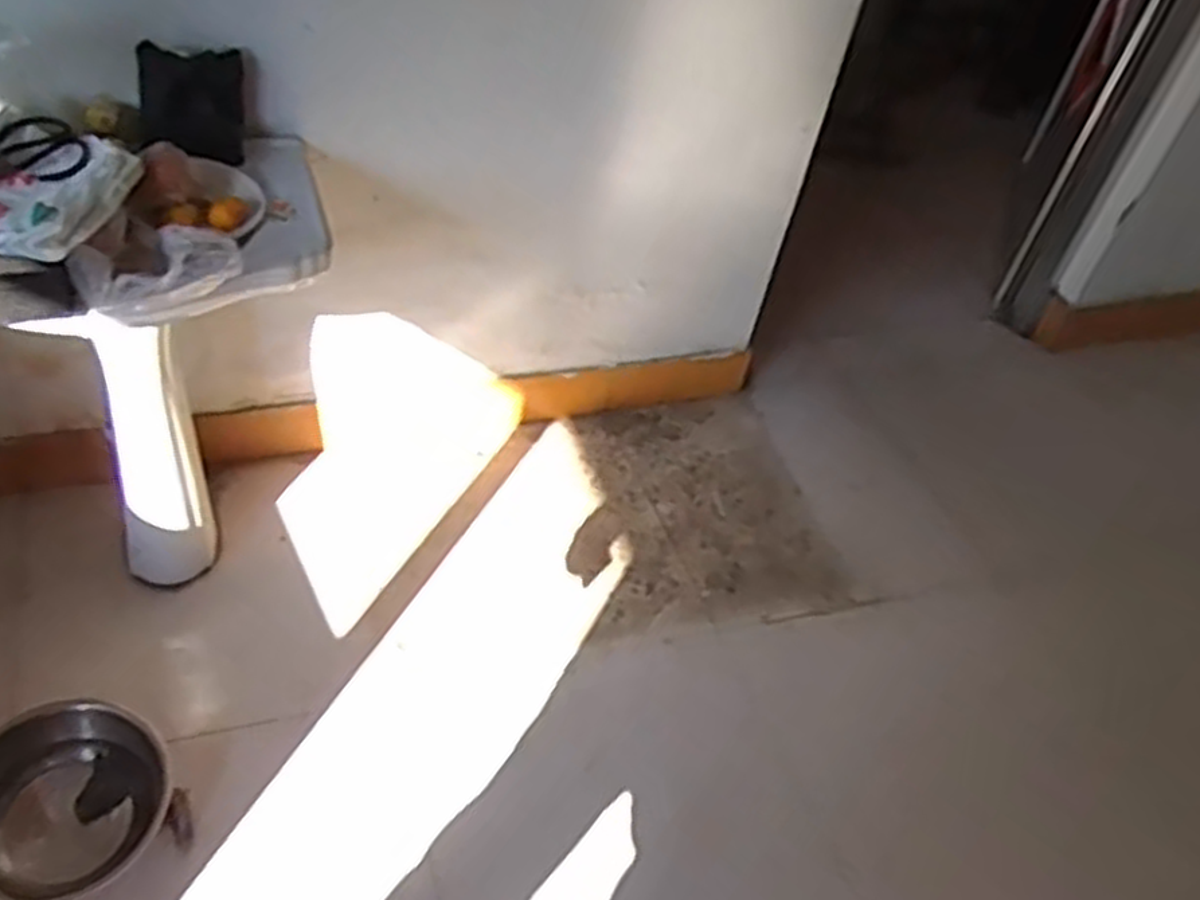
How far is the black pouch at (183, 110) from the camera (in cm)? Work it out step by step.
Edge pixels: (230, 48), (230, 165)
Real size ≈ 17.9 cm
Apparent size = 165 - 48 = 117 px
Focal length ≈ 1000 px
Distance = focal length × real size / apparent size = 1000 × 17.9 / 117 = 153.0 cm
